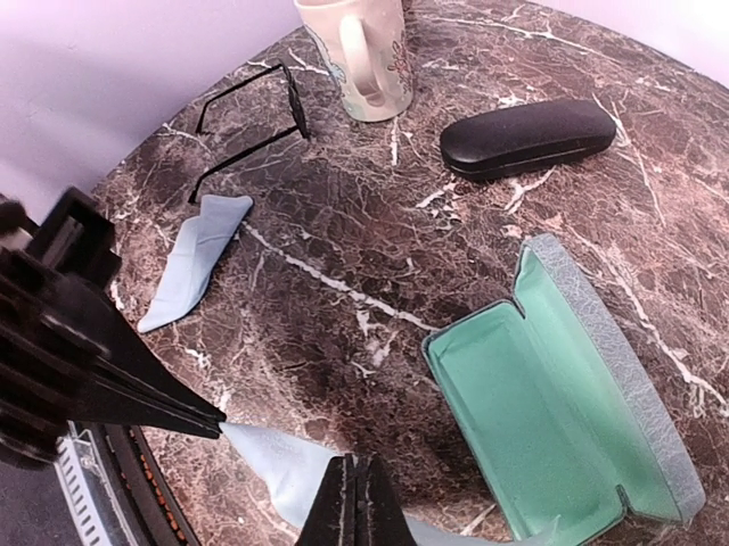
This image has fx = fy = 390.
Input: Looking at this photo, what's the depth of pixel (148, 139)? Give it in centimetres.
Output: 50.7 centimetres, roughly.
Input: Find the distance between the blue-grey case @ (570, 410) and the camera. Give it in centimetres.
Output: Maybe 20.7 centimetres.
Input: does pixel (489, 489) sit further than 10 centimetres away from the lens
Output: Yep
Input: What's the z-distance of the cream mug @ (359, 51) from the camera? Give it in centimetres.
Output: 25.7 centimetres.
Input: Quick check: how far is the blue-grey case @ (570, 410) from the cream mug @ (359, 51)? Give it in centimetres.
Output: Looks like 28.5 centimetres.
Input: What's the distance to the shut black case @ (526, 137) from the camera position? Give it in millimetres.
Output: That's 275 millimetres.
